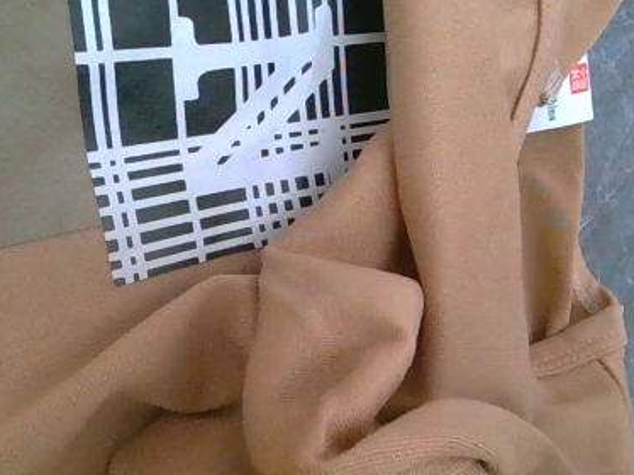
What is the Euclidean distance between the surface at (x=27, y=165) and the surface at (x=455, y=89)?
Around 0.085 metres, point to point.

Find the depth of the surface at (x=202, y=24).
The surface at (x=202, y=24) sits about 0.127 metres away.

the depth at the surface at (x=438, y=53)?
That's 0.139 metres.

